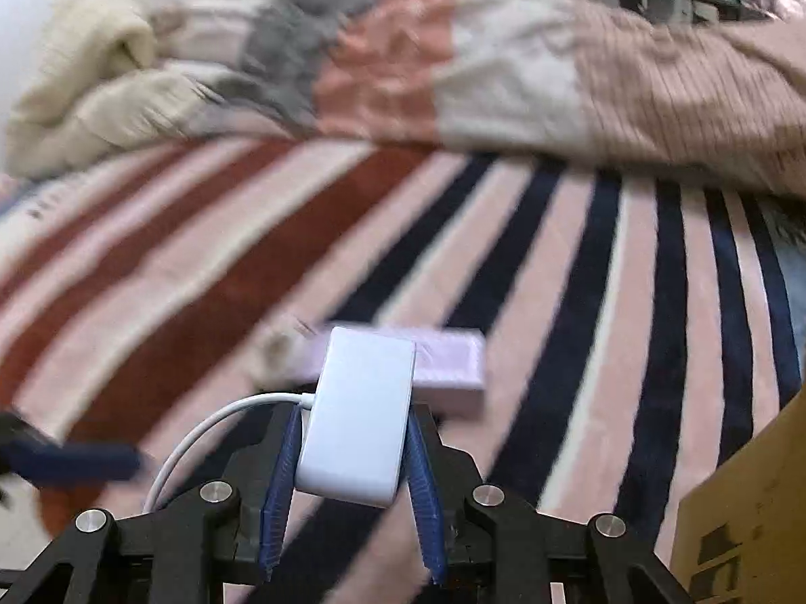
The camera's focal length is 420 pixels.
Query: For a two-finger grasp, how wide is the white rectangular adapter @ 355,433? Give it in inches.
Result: Approximately 1.0 inches.
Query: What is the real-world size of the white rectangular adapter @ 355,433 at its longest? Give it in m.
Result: Approximately 0.048 metres.
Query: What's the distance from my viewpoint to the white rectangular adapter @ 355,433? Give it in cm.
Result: Approximately 10.9 centimetres.
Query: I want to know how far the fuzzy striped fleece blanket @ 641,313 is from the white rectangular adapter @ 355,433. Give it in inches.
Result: Approximately 10.0 inches.
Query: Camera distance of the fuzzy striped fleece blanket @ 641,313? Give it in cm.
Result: Approximately 24.7 centimetres.
